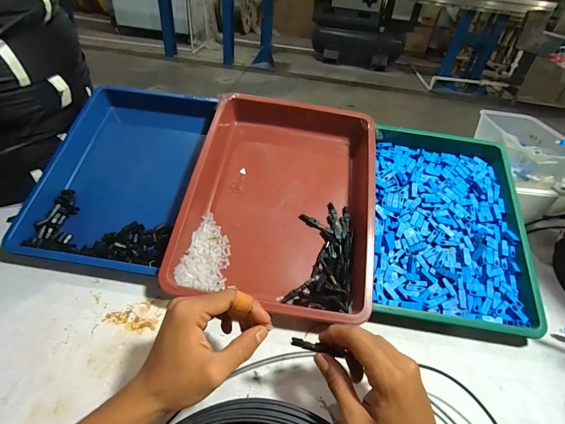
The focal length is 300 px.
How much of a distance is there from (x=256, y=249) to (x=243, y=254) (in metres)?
0.021

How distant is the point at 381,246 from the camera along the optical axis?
0.434 metres

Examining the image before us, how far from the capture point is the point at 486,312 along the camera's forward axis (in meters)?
0.401

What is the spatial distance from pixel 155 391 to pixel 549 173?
2.201 feet

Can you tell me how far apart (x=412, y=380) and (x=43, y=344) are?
38.3 centimetres

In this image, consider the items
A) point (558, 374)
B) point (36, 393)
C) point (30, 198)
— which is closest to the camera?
point (36, 393)

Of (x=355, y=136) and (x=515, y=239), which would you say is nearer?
(x=515, y=239)

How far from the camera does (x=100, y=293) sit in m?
0.391

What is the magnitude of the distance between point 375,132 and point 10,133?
1.817ft

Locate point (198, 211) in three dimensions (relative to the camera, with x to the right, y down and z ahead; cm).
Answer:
(-12.3, -0.1, 43.4)

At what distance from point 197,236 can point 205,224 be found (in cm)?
2.4

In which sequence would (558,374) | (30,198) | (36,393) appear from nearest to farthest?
(36,393), (558,374), (30,198)

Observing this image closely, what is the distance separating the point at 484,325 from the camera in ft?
1.254

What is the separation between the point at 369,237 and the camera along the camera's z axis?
40.8cm

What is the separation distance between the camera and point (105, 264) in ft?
1.280

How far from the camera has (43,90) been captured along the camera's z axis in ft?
1.427

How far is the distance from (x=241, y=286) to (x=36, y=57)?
0.429 metres

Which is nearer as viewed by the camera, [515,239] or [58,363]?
[58,363]

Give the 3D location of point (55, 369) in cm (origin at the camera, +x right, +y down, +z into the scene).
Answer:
(-24.0, 16.7, 31.6)

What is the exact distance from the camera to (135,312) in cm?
37.3

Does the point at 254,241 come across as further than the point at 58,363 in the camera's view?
Yes

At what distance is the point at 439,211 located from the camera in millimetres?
469

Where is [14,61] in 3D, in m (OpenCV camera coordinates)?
(-0.354, -0.198, 0.393)
